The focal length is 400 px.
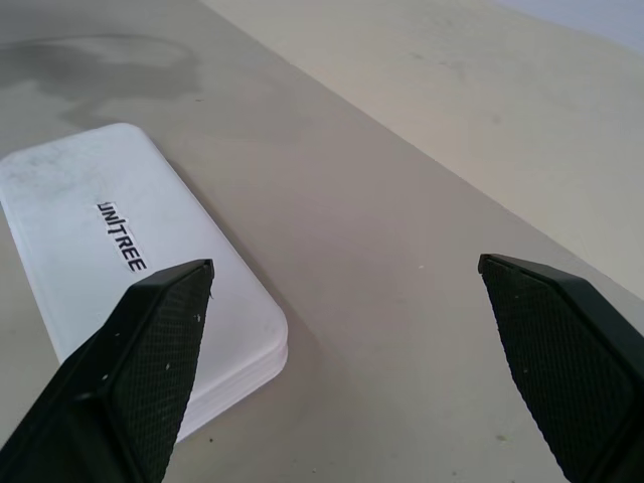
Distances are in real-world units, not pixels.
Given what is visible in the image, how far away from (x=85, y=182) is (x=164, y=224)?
0.055 meters

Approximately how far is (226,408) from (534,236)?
22.2 centimetres

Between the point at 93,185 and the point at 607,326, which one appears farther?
the point at 93,185

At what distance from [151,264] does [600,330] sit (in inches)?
6.75

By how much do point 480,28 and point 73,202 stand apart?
0.513 meters

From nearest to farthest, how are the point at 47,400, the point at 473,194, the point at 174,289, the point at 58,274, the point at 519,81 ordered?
the point at 47,400 → the point at 174,289 → the point at 58,274 → the point at 473,194 → the point at 519,81

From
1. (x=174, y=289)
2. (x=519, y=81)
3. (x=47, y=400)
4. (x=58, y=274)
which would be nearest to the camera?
(x=47, y=400)

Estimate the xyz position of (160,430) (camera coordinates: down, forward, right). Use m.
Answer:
(0.033, 0.069, -0.027)

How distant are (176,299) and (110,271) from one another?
121 millimetres

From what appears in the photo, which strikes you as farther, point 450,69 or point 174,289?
point 450,69

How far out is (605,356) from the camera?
61 mm

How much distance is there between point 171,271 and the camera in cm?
8.9

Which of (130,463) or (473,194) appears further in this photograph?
(473,194)

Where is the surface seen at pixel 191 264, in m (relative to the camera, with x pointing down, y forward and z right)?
(0.006, 0.097, -0.030)

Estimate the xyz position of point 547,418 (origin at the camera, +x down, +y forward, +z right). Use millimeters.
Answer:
(33, 73, 43)

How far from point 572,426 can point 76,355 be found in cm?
8.3

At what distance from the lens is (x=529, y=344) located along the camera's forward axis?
3.13 inches

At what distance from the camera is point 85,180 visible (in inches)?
8.43

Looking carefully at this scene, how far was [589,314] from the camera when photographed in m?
0.066

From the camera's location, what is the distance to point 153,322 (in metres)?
0.068

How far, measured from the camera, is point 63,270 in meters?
0.178

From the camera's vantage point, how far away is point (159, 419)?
2.70 inches

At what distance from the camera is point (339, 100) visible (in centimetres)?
36.2
